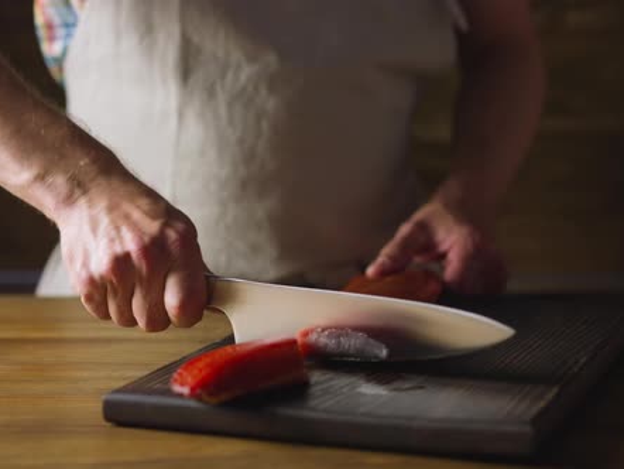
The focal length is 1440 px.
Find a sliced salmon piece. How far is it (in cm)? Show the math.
Pixel: (240, 370)
Edges: (171, 383), (302, 358)
Size in pixels = √((302 − 171)² + (383 − 358)²) = 133 px
Physical size ≈ 8.6 cm
Distance from the camera = focal length × physical size / size in pixels = 1440 × 8.6 / 133 = 93.1 cm
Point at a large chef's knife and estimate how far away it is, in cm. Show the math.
Pixel: (357, 315)
Edges: (211, 298), (507, 338)
Size in pixels = √((507 − 211)² + (338 − 298)²) = 299 px
Physical size ≈ 21.0 cm
Distance from the camera = focal length × physical size / size in pixels = 1440 × 21.0 / 299 = 101.1 cm
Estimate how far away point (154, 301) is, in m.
1.016
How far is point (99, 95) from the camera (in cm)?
147.4
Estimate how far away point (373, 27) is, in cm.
151.7
